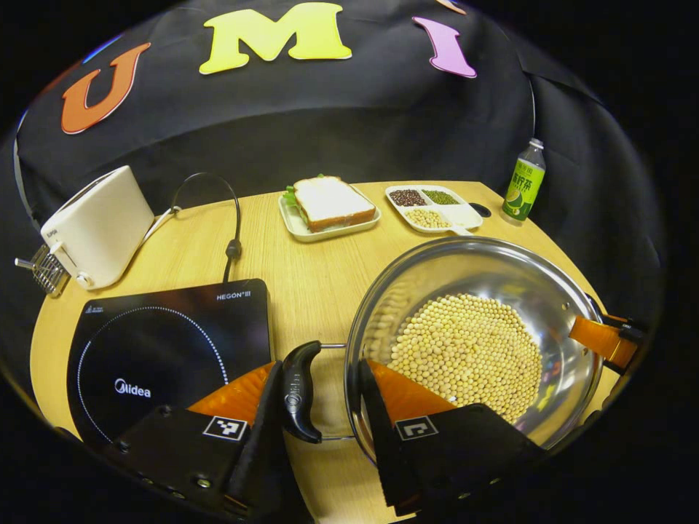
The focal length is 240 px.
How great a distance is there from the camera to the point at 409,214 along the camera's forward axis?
0.359 metres

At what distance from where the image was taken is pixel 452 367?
0.547 ft

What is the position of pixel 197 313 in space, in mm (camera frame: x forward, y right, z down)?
(170, -133, 52)

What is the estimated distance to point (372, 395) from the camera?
9.6 centimetres

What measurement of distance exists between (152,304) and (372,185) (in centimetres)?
45.5

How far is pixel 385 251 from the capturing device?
30.9 centimetres

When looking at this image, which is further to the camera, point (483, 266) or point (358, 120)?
point (358, 120)

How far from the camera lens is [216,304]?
7.08 inches

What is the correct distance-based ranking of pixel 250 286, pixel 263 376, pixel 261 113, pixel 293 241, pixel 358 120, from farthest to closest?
1. pixel 358 120
2. pixel 261 113
3. pixel 293 241
4. pixel 250 286
5. pixel 263 376

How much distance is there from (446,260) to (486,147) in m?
0.573

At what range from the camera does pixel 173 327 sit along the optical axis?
0.154 metres

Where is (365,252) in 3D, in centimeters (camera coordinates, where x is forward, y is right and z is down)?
(30.7, 2.1, -1.4)

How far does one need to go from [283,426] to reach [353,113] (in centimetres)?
60.9

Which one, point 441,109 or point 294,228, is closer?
point 294,228

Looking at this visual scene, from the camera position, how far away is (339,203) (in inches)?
13.18

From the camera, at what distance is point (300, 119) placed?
0.427m

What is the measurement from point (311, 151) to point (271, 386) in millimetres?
536

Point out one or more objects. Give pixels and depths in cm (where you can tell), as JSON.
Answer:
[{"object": "wooden desk", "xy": [314, 276], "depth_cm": 27.4}, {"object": "green bottle", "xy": [524, 182]}, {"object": "small tray", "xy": [300, 225], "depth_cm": 34.0}, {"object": "black induction cooktop", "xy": [169, 349], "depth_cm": 13.6}, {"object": "black side handle", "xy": [300, 393], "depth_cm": 10.6}]
